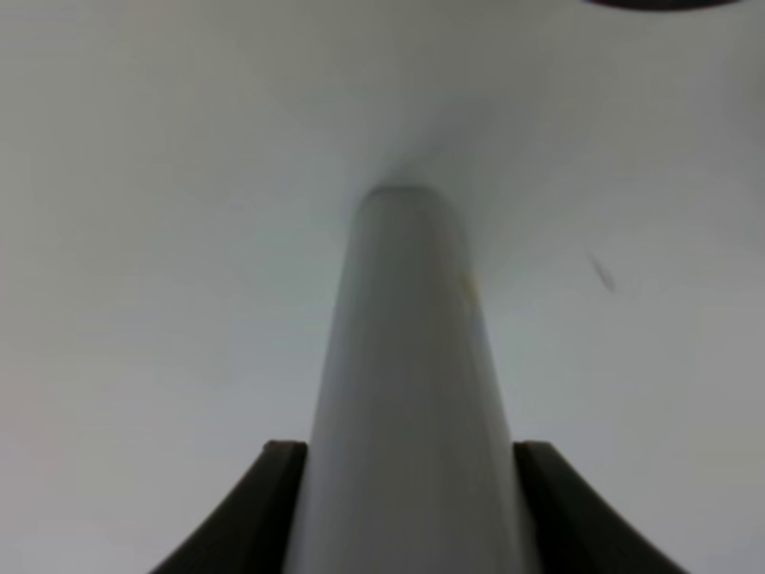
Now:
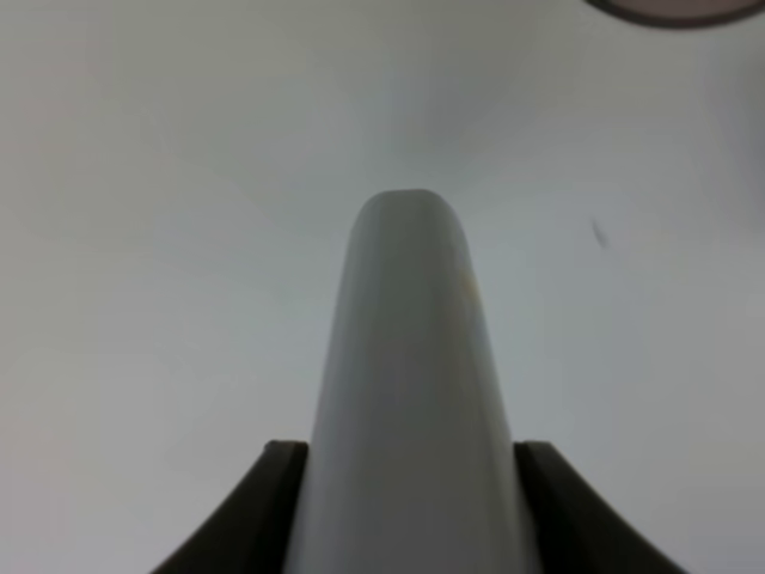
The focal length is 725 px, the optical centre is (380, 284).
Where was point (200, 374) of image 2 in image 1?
[153, 466]
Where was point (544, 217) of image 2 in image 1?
[539, 264]
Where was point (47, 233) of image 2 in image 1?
out of view
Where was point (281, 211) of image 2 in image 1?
[228, 274]
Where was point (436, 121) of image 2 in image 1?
[401, 159]
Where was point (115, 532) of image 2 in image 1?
out of view
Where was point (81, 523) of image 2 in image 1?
out of view
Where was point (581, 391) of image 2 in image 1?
[601, 467]
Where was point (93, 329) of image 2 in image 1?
[28, 420]
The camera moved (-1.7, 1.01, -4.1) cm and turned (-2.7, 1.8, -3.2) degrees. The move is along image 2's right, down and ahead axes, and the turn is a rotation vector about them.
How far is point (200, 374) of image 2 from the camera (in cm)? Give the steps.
Same point in image 1: (153, 466)
Lens distortion: small
Without the rotation = (153, 466) rotated by (2.7, -1.8, 3.2) degrees = (121, 418)
Parallax in x = 121 - 200 = -79 px
Pixels from centre = 121 - 380 = -259 px
Depth = (focal length × move right - pixels from centre × move ahead) / parallax = (725 × (-1.7) - (-259) × (-4.1)) / (-79) = (-1232.5 - 1061.9) / (-79) = -2294.4 / (-79) = 29.0 cm
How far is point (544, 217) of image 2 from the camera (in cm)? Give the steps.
Same point in image 1: (539, 264)
Lens distortion: small
Without the rotation = (539, 264) rotated by (2.7, -1.8, 3.2) degrees = (517, 238)
Parallax in x = 517 - 544 = -27 px
Pixels from centre = 517 - 380 = 137 px
Depth = (focal length × move right - pixels from centre × move ahead) / parallax = (725 × (-1.7) - 137 × (-4.1)) / (-27) = (-1232.5 - (-561.7)) / (-27) = -670.8 / (-27) = 24.8 cm
